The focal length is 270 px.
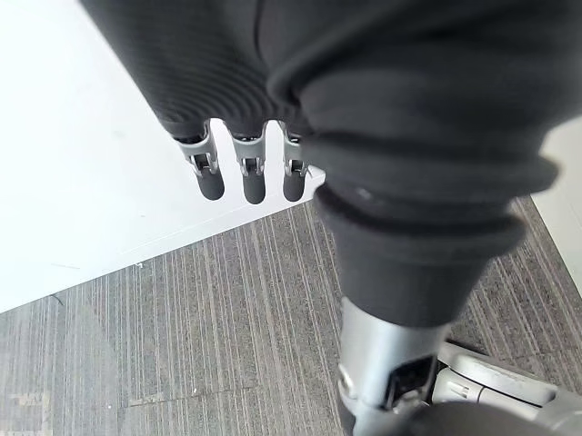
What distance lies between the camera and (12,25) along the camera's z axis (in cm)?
19.3

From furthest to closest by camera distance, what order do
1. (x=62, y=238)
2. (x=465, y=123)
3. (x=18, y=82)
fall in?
1. (x=62, y=238)
2. (x=18, y=82)
3. (x=465, y=123)

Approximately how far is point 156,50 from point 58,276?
97.5 centimetres

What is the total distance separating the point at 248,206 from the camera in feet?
2.02

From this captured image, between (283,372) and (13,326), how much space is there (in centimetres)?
101.6

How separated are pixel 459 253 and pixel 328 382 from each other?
58.0cm

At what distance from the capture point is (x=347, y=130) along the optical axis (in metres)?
0.07

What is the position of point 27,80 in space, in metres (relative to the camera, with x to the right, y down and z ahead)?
(-0.242, -0.129, 0.240)

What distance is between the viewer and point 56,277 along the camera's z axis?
775 millimetres

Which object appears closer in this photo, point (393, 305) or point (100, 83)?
point (393, 305)

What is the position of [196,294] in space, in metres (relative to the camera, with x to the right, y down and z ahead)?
(-0.268, 0.179, 0.713)

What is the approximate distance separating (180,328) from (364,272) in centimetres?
75.3

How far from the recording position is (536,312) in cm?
47.2

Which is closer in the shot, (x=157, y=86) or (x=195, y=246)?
(x=157, y=86)

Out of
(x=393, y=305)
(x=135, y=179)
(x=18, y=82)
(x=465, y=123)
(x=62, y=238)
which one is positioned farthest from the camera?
(x=62, y=238)

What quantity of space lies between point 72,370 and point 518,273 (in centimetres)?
114.9

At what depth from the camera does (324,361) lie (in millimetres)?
570

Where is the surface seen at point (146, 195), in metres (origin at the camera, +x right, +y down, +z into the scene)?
(-0.269, -0.052, 0.482)

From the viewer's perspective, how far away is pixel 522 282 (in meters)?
0.49

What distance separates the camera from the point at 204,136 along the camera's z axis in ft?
0.37

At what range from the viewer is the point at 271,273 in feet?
2.15

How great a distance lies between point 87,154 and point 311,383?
1.825 feet

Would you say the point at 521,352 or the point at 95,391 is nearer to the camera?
the point at 521,352
